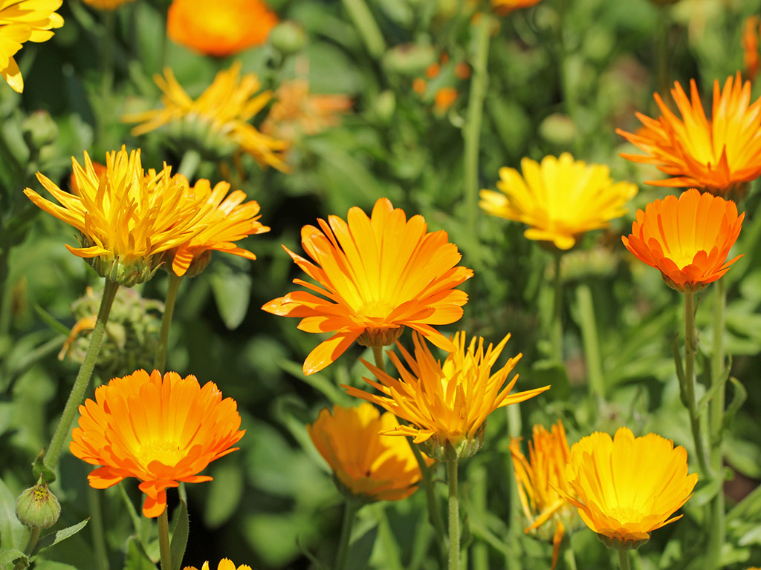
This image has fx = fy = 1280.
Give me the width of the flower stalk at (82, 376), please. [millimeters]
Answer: 3mm
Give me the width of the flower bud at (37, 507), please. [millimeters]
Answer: 12mm
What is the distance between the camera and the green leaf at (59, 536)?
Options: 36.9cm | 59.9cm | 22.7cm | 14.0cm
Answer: 36.9cm
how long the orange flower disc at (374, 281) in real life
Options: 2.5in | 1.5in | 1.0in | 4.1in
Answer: 2.5in
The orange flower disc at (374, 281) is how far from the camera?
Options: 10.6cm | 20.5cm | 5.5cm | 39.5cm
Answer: 39.5cm
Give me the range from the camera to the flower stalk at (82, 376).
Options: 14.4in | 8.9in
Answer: 14.4in
